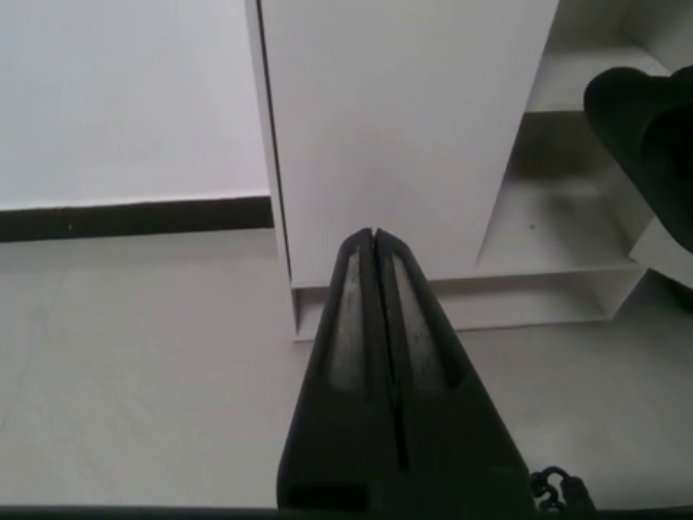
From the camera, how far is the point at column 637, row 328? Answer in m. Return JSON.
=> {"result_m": 0.818}
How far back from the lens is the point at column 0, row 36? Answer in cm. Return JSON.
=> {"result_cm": 64.5}
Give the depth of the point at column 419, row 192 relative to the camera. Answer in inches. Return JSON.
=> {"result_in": 22.1}
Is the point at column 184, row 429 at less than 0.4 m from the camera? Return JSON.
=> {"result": false}
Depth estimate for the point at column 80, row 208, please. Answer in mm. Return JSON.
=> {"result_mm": 839}
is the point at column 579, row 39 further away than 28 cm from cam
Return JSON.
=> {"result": true}
